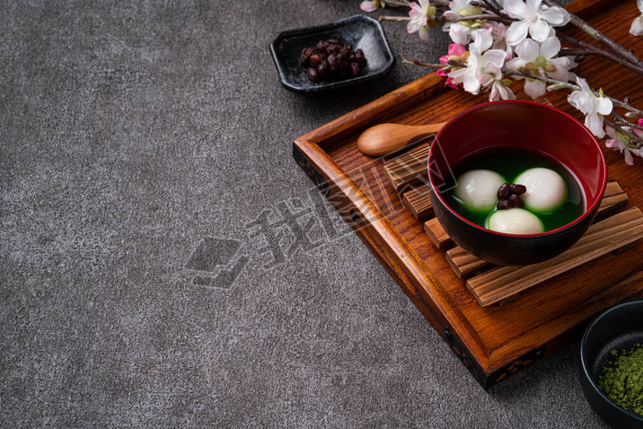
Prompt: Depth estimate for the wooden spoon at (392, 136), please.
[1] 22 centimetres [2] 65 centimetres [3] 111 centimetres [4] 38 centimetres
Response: 2

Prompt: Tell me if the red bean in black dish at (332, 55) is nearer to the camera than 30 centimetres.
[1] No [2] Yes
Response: 1

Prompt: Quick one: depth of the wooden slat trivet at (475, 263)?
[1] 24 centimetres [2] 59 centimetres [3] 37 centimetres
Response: 2

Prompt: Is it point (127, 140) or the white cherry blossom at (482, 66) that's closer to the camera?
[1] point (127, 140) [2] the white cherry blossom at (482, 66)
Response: 2

